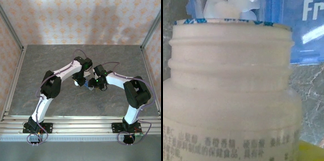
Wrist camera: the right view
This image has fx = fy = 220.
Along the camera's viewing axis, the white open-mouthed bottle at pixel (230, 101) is 57 mm out.
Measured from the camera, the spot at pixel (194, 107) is 56 mm away.
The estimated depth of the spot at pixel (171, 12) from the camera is 95 mm.
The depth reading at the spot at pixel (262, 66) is 60 mm.
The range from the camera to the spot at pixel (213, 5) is 80 mm.
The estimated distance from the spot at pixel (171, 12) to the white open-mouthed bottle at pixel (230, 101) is 60 mm.
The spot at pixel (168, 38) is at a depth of 102 mm.
